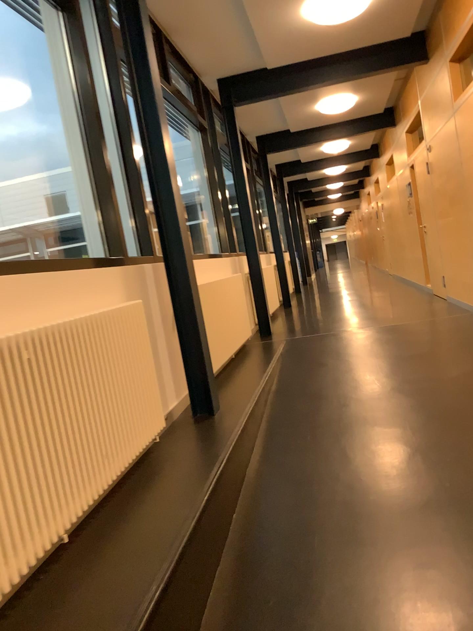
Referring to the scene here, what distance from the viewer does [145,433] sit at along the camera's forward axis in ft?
8.95

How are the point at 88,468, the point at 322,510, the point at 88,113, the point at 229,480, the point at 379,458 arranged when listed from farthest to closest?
the point at 88,113 → the point at 379,458 → the point at 229,480 → the point at 322,510 → the point at 88,468

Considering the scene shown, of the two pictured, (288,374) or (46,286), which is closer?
(46,286)

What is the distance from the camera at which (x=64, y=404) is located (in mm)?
2008

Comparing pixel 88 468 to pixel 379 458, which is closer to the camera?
pixel 88 468

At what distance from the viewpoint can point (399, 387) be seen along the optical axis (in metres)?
3.88

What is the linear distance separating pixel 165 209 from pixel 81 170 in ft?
1.85

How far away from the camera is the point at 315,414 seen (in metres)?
3.68

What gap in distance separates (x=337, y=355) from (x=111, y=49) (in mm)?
3173

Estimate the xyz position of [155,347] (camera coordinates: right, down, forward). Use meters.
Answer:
(-0.52, 0.25, 3.40)

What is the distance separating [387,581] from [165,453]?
1.31 m

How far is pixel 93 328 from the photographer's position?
2.35 meters

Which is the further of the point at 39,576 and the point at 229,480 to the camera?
the point at 229,480

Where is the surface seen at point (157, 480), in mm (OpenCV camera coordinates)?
(-369, 816, 2480)

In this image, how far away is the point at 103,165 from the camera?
3.27m

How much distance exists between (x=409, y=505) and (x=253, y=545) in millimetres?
735

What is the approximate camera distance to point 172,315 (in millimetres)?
3512

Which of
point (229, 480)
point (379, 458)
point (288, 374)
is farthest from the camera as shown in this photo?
point (288, 374)

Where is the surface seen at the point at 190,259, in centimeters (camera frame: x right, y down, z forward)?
(-31, -33, 351)

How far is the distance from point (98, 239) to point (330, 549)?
85.5 inches

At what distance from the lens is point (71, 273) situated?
2406 millimetres

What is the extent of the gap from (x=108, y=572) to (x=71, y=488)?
1.17 feet

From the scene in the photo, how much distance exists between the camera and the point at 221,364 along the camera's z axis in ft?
14.7
